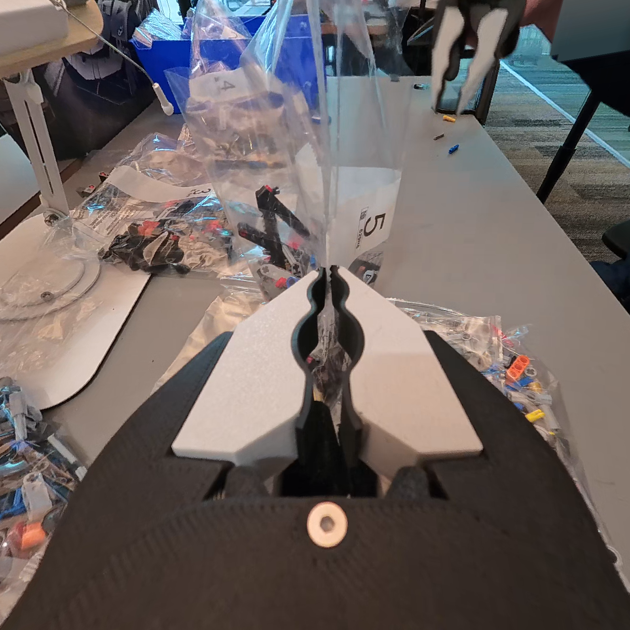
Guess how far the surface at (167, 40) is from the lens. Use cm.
47 cm
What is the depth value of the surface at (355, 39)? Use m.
0.11 m
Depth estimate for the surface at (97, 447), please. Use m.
0.20 m
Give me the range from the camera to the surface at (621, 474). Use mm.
176 mm
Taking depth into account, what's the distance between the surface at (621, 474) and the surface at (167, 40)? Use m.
0.70 m
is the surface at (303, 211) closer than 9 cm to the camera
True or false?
False
